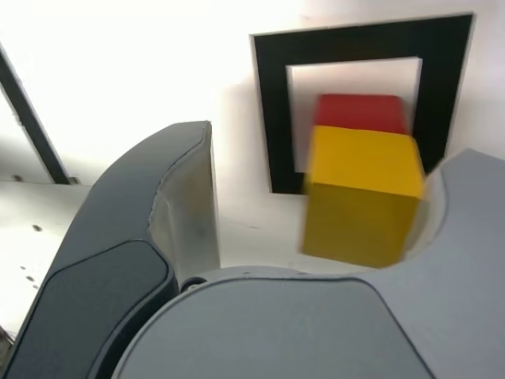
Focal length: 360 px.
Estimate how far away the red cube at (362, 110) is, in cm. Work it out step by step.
Actual size ≈ 4.1 cm
Opposite edges: (315, 106), (405, 115)
Apparent size = √((405 - 315)² + (115 - 106)²) = 90 px
Distance from the camera = focal length · actual size / apparent size = 360 · 4.1 / 90 = 16.4 cm
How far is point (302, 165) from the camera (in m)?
0.224
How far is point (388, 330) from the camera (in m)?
0.051
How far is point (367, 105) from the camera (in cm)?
17.6
